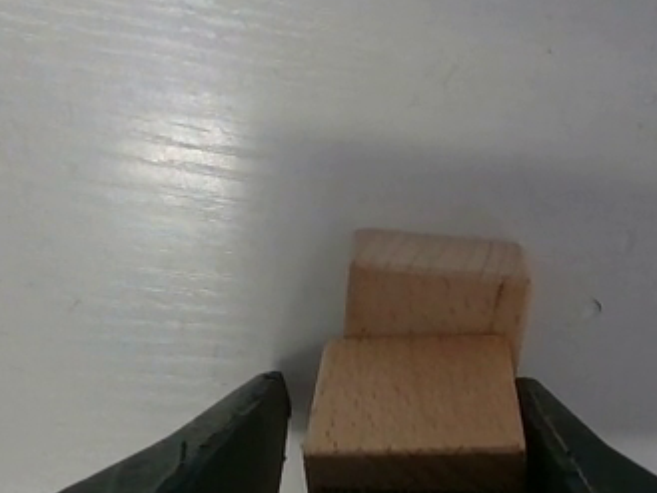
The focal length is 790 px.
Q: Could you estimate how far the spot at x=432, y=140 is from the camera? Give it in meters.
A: 0.130 meters
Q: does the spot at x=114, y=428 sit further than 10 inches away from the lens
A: no
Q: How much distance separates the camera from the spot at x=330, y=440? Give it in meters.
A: 0.111 meters
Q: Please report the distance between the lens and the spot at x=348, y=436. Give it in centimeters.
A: 11.1 centimeters
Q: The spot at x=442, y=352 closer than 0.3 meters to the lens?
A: yes
